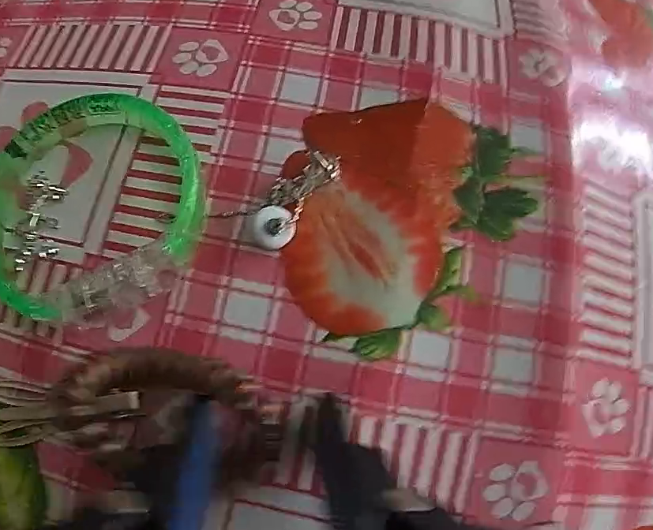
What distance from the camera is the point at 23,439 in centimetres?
12.3

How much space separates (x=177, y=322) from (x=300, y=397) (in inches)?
1.66

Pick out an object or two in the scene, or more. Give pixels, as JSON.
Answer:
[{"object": "green bangle", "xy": [90, 203]}, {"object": "brown coil hair tie", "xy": [155, 372]}]

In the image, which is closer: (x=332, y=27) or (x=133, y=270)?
(x=133, y=270)

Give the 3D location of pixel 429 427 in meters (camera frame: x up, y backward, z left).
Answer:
(-0.047, -0.134, -0.031)

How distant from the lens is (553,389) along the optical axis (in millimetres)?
140

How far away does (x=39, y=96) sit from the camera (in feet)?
0.52

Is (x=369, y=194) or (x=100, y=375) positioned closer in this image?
(x=100, y=375)

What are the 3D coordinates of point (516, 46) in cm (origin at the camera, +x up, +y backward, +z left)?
(9.0, -17.8, -8.2)

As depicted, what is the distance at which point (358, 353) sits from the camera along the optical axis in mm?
138

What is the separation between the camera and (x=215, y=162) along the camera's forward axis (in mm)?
153

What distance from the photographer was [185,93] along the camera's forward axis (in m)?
0.16

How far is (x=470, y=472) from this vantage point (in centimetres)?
13.1

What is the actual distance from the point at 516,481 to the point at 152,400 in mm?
113

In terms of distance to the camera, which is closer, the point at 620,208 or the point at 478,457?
the point at 478,457

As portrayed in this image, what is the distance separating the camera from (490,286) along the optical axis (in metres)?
0.15

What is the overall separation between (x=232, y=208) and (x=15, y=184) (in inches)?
3.17

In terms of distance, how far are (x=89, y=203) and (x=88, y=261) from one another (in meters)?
0.02
